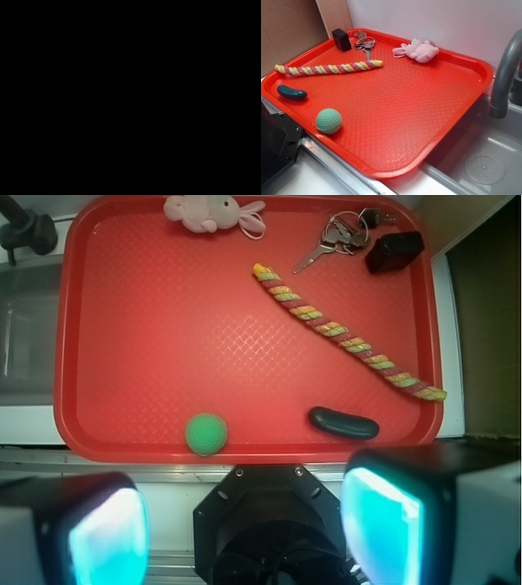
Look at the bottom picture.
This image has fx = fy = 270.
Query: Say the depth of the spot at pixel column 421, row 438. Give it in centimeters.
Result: 27.0 centimeters.
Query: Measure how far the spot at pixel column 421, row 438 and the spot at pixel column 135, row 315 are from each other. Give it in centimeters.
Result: 32.8 centimeters.
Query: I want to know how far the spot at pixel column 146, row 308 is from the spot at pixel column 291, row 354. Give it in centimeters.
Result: 16.2 centimeters.
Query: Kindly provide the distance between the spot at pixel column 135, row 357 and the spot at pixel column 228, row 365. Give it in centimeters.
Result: 9.8 centimeters.
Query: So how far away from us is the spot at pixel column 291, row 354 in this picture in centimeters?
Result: 28.6 centimeters.
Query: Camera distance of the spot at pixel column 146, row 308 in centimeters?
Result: 28.4 centimeters.
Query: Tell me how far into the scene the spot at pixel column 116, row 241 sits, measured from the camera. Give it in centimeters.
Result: 28.9 centimeters.
